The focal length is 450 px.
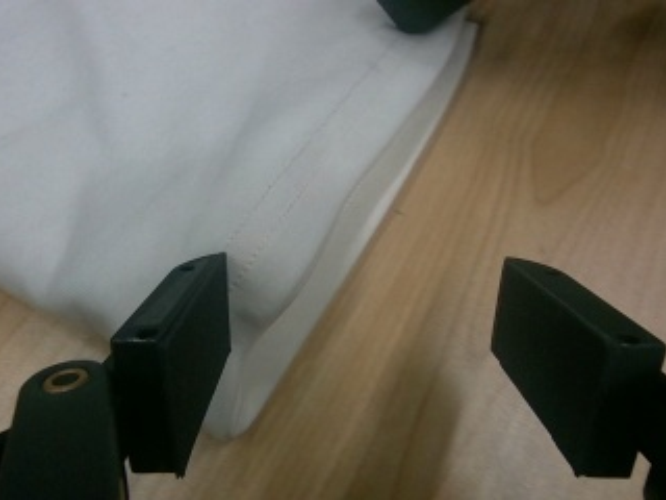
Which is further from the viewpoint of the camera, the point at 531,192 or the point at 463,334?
the point at 531,192

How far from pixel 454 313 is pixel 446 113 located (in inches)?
2.99

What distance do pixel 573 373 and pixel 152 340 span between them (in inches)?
2.56

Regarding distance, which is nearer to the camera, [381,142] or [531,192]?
[381,142]

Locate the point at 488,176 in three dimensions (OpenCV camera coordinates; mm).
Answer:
(51, -24, 150)

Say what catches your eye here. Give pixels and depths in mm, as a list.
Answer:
- cloth [136,136]: 117 mm

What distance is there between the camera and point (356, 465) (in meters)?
0.106

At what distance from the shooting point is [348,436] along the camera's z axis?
0.357ft

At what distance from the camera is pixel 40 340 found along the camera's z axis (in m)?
0.114

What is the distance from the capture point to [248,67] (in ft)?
0.461

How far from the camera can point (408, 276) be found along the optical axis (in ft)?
0.427

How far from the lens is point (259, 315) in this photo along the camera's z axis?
0.094m

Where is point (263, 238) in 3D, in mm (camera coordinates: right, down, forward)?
(-15, -2, 96)

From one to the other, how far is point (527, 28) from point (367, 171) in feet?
0.397

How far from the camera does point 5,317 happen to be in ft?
0.384

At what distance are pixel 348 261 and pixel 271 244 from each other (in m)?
0.037

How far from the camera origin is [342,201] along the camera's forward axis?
110 mm

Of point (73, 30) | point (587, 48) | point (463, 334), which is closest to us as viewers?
point (463, 334)
